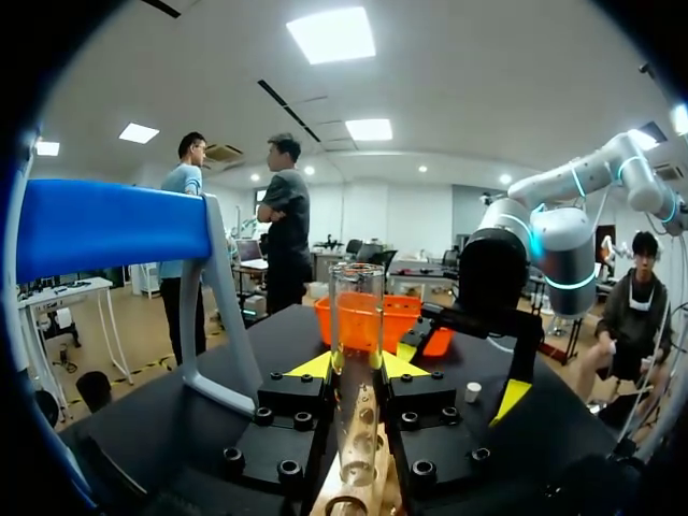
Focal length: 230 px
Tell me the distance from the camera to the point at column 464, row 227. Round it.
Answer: Somewhere near 4.9 meters.
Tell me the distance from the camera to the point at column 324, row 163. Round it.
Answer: Somewhere near 4.1 meters.
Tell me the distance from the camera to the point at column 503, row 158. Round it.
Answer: Somewhere near 3.1 meters.
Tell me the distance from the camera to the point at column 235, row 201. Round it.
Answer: Somewhere near 5.3 meters.
